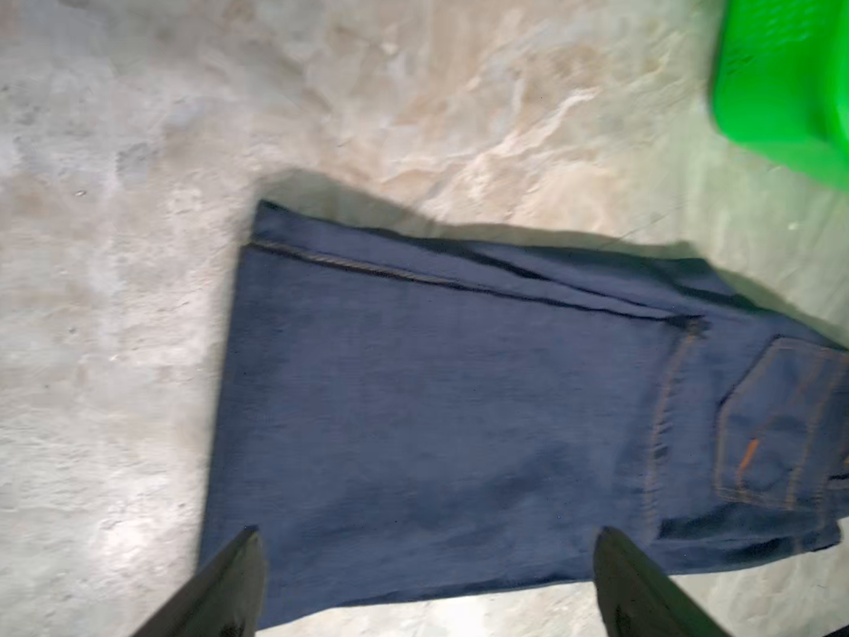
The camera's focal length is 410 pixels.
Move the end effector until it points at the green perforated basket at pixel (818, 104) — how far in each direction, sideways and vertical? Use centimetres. 24.0 to the right and 8.3 up
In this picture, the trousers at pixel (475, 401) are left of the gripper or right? right
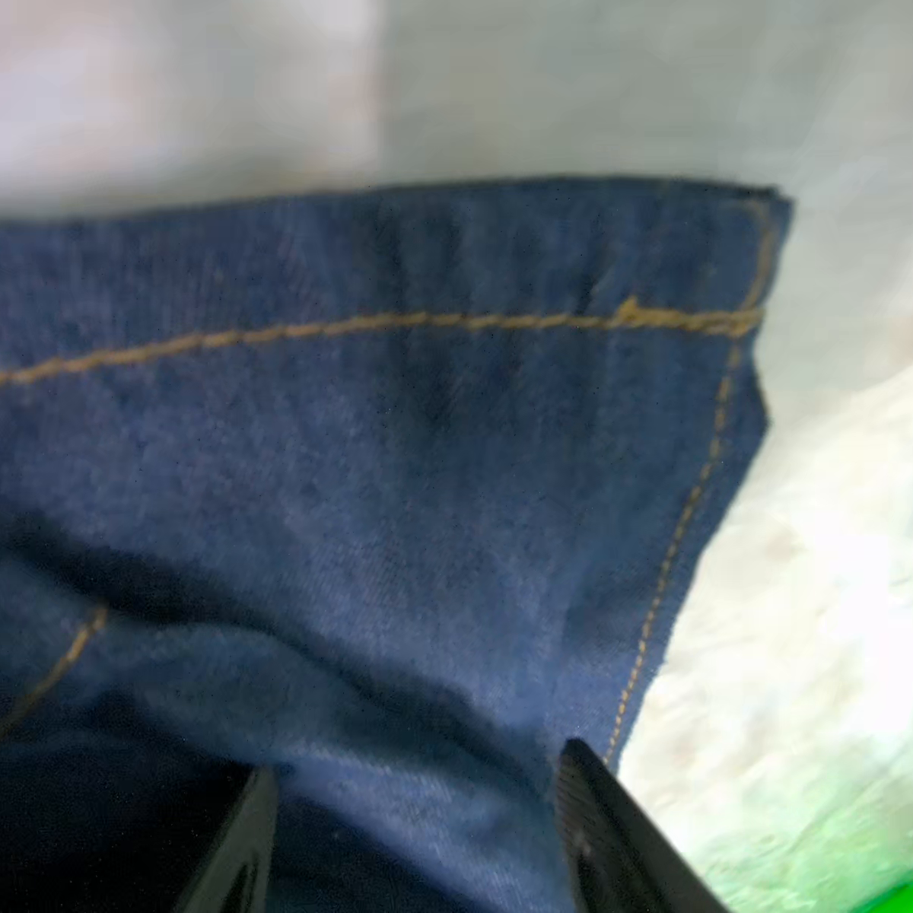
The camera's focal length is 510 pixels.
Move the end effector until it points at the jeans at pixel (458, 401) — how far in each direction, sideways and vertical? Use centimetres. 0.7 to the right and 6.3 up
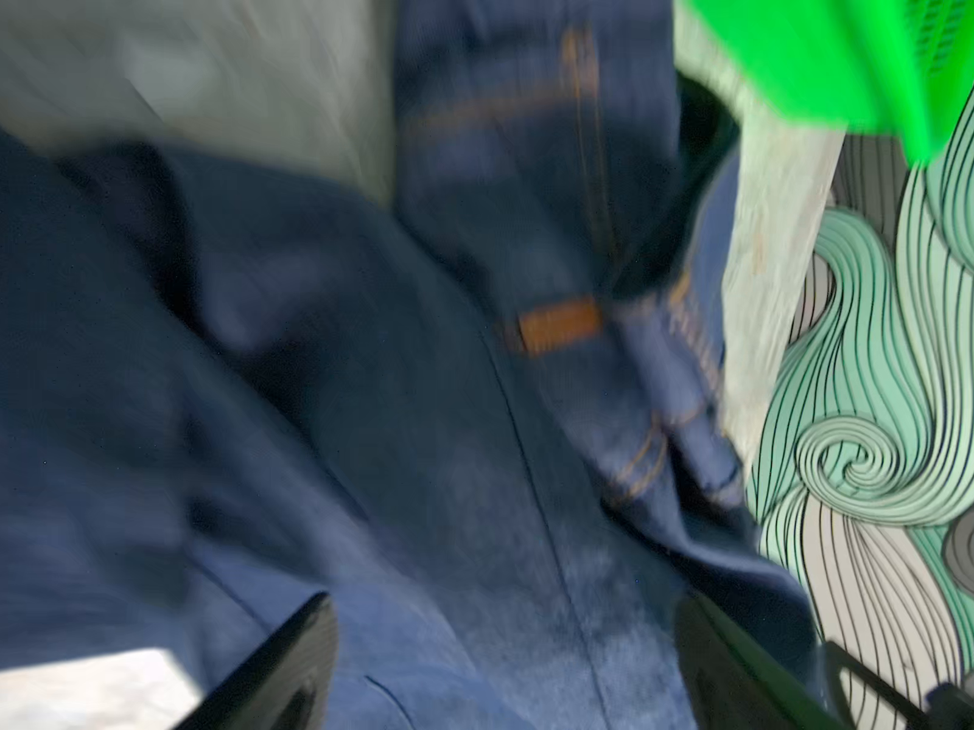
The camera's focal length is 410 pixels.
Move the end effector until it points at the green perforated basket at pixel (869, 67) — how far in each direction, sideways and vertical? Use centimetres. 18.1 to the right and 12.4 up
